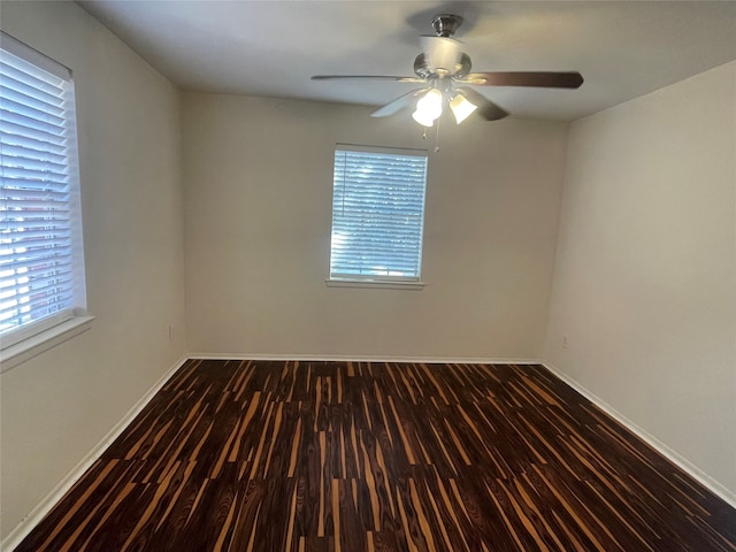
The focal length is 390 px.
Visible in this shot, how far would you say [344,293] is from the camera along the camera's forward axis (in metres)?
3.78

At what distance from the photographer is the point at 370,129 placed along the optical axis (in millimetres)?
3549

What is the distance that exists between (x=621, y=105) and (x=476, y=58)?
1.50 m

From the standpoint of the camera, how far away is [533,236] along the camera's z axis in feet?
12.7

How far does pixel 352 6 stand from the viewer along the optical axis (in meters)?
1.80

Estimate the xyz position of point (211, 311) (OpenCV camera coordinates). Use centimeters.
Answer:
(-148, 33, 370)

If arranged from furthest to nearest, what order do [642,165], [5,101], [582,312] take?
[582,312] → [642,165] → [5,101]

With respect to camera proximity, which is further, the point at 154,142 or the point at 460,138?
the point at 460,138

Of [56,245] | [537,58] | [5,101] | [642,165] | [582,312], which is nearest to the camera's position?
[5,101]

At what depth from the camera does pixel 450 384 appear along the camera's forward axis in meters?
3.48

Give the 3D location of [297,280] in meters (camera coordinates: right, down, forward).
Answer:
(-0.67, 0.04, 3.71)

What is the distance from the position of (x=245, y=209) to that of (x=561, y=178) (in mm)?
3024

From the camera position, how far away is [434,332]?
394cm

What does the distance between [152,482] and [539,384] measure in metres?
3.10

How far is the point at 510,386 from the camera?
349 centimetres

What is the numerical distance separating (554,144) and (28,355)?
13.6 feet

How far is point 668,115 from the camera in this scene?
264 centimetres

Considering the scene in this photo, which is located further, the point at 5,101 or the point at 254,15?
the point at 254,15

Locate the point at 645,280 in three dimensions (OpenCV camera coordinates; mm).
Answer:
(1991, 29, 2812)

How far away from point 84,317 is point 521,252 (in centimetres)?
356

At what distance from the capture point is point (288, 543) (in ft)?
5.72

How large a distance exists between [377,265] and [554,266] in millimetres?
1784

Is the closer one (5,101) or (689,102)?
(5,101)
